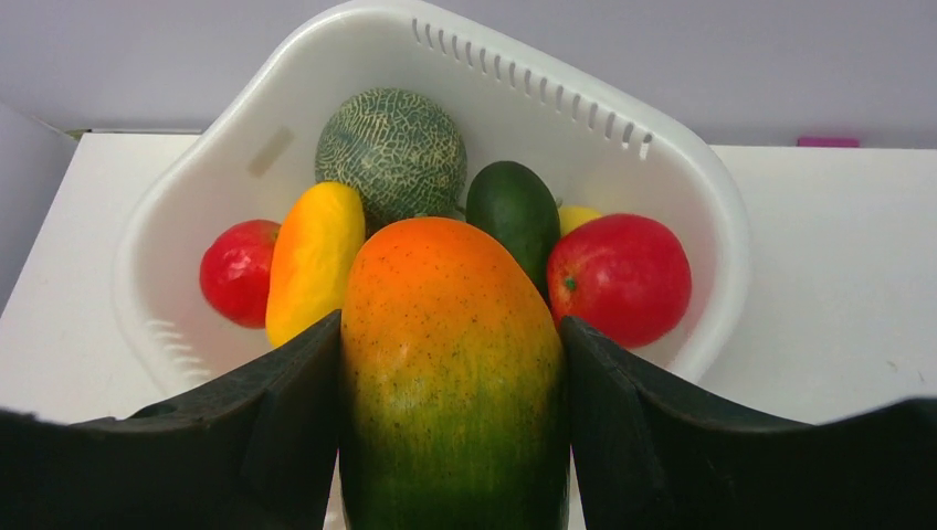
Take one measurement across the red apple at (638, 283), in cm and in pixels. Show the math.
Physical size: about 7.5 cm
Opposite edges: (552, 253), (688, 301)
Size in the image = sqrt((688 - 552)^2 + (301 - 253)^2) = 144 px
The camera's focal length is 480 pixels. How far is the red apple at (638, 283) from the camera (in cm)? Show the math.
Distance from the camera = focal length * physical size / size in the image = 480 * 7.5 / 144 = 25.0 cm
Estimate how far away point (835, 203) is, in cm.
36.0
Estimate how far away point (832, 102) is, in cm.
35.1
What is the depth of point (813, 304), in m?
0.34
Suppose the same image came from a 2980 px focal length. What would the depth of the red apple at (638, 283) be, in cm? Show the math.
Distance from the camera = focal length * physical size / size in the image = 2980 * 7.5 / 144 = 155.2 cm
